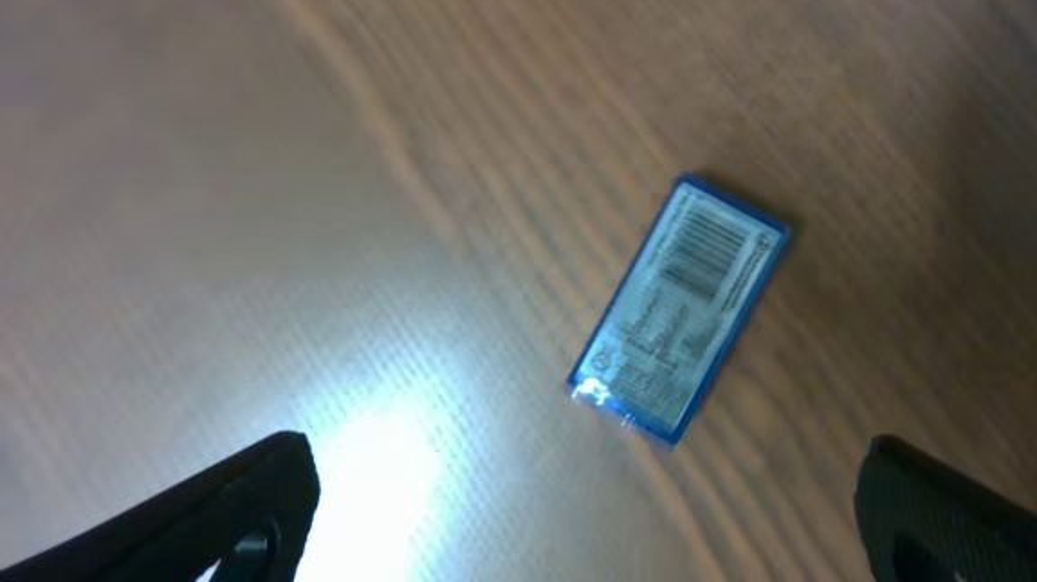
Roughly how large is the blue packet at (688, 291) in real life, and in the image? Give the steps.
Physical size ≈ 7.8 cm
Opposite edges: (620, 417), (739, 200)
Size in the image = sqrt((739 - 620)^2 + (417 - 200)^2) = 247 px
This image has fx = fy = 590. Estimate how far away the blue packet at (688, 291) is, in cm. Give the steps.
Distance = focal length * physical size / size in the image = 590 * 7.8 / 247 = 18.6 cm
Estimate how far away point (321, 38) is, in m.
0.22
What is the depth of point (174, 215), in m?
0.22
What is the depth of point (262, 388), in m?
0.22
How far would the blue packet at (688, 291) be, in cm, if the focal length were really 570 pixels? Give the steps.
Distance = focal length * physical size / size in the image = 570 * 7.8 / 247 = 18.0 cm
